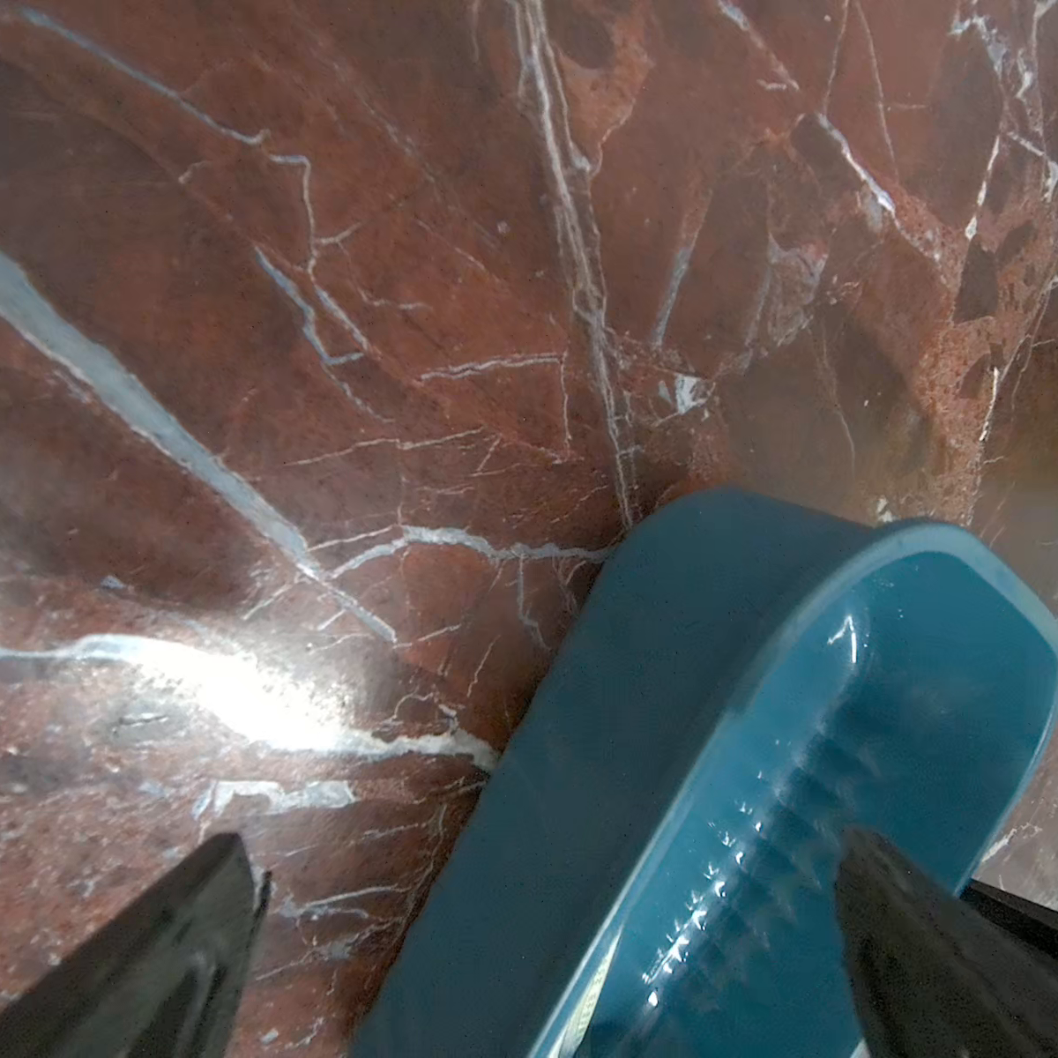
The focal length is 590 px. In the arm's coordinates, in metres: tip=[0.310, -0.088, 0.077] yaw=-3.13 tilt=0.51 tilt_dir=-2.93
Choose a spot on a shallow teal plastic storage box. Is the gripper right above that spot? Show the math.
Shallow teal plastic storage box: at (806, 674)
Spot straight below the gripper: (414, 653)
Gap right in the picture ≈ 0.146 m
Gap up in the picture ≈ -0.050 m
Picture right, in the arm's axes = (cos(yaw), sin(yaw)) = (cos(-3.13), sin(-3.13)) = (-1.000, -0.012)
Picture up, in the arm's axes = (-sin(yaw), cos(yaw)) = (0.012, -1.000)
Move = gap right · picture right + gap up · picture up = 0.146 · (-1.000, -0.012) + (-0.050) · (0.012, -1.000) = (-0.147, 0.048) m
New position = tip + move = (0.310, -0.088) + (-0.147, 0.048) = (0.163, -0.040) m
Length of the move = √((-0.147)² + 0.048²) = 0.155 m
Lined up (within 0.02 m)? 0.155 ≥ 0.02, so no
